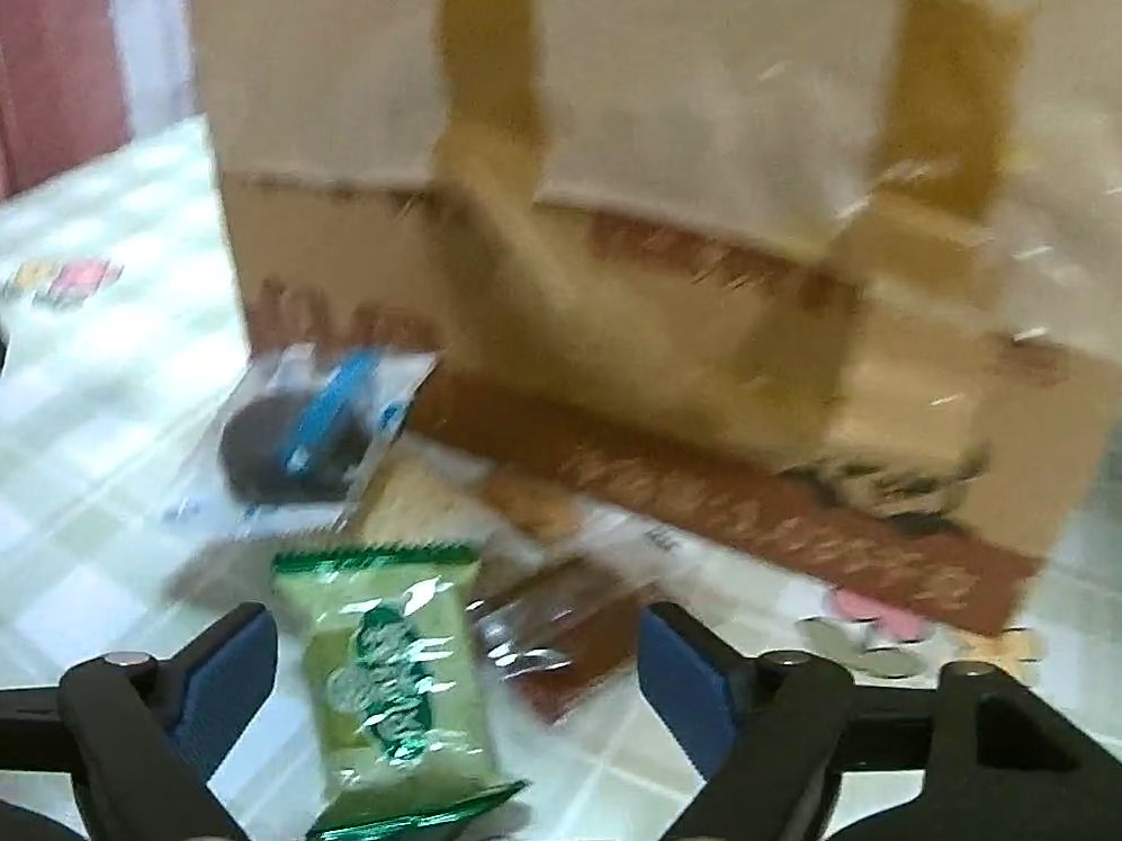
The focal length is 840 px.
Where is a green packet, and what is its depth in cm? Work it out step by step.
Pixel: (400, 681)
Edge pixels: (311, 705), (482, 678)
Apparent span = sqrt((482 - 311)**2 + (705 - 678)**2) = 173 px
Real span ~ 4.0 cm
Distance from the camera = focal length * real span / apparent span = 840 * 4.0 / 173 = 19.4 cm
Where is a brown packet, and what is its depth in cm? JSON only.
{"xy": [563, 636], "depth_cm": 21.5}
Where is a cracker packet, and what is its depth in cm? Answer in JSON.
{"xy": [416, 507], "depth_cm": 23.4}
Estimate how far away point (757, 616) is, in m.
0.22
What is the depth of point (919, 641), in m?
0.20
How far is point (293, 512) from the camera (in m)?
0.21
